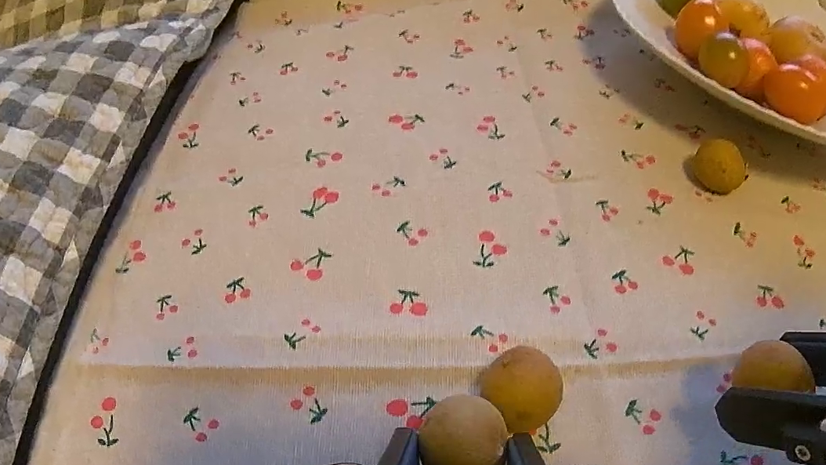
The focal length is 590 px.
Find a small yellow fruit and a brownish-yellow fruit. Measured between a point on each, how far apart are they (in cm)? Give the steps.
Small yellow fruit: at (524, 381), depth ≈ 17.8 cm
Brownish-yellow fruit: at (768, 363), depth ≈ 16.1 cm
Difference across the image ≈ 7.4 cm
Depth difference = 17.8 - 16.1 = 1.7 cm
Straight-line distance = sqrt(difference across the image^2 + depth difference^2) = sqrt(7.4^2 + 1.7^2) = 7.6 cm
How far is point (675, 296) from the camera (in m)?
0.226
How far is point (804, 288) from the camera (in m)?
0.233
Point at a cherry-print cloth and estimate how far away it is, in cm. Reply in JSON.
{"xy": [393, 186], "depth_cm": 25.3}
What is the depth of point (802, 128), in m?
0.230
